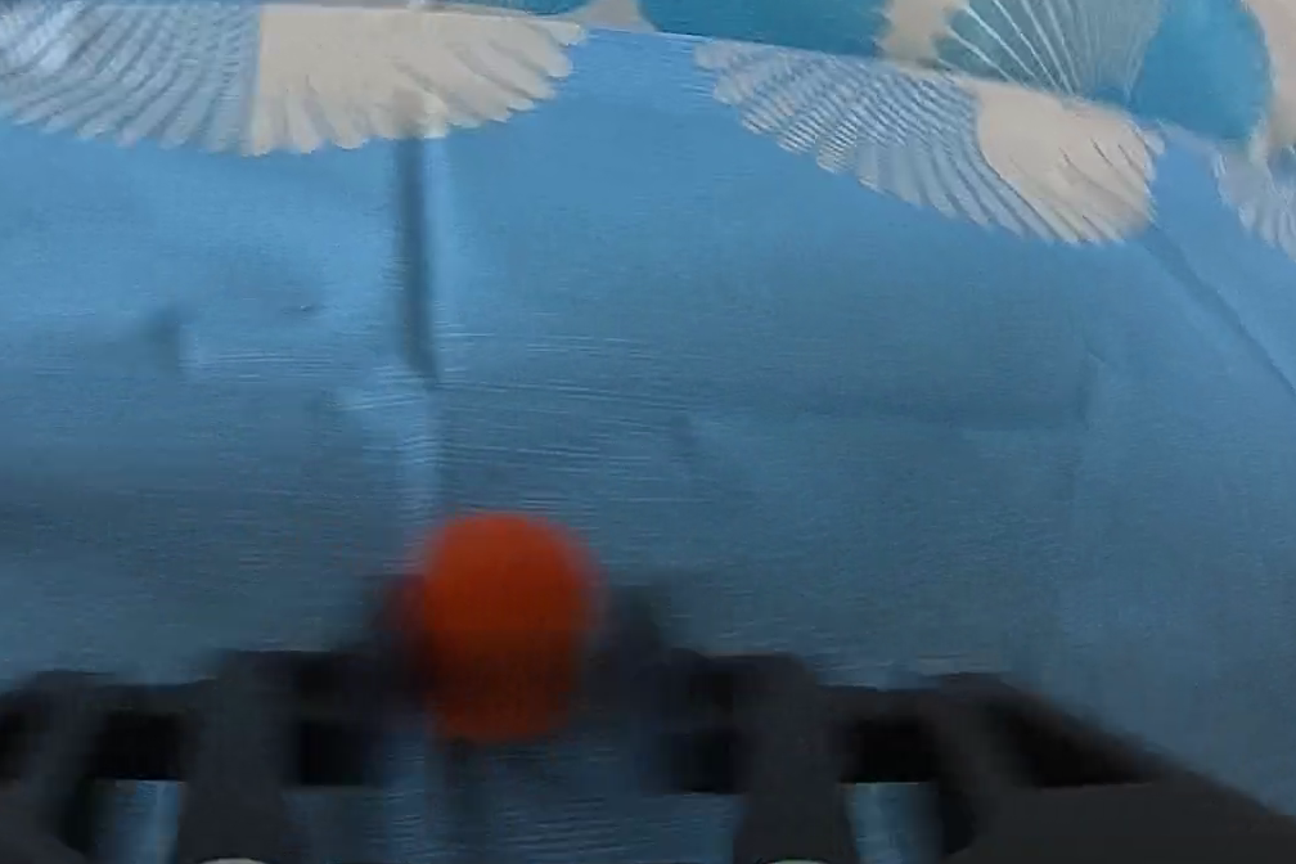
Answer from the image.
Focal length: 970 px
Q1. I'm about to grab the orange fruit @ x=499, y=629. How wide is it? Tell me briefly.
A1. Approximately 2.8 cm.

Q2. Range to the orange fruit @ x=499, y=629? Tell me briefly.
A2. I'd say 12.6 cm.

